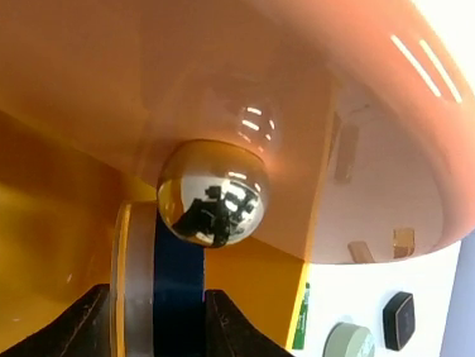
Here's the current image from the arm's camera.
Prompt: In a depth visualization where nearer surfaces are drawn brighter, which would appear brighter, the blue compact at column 177, row 309 or the gold knob at column 212, row 193?
Response: The gold knob

Prompt: Applying a synthetic depth-of-field filter focused right near the lens, which would lose less detail, the blue compact at column 177, row 309 or the gold knob at column 212, row 193?
Response: The gold knob

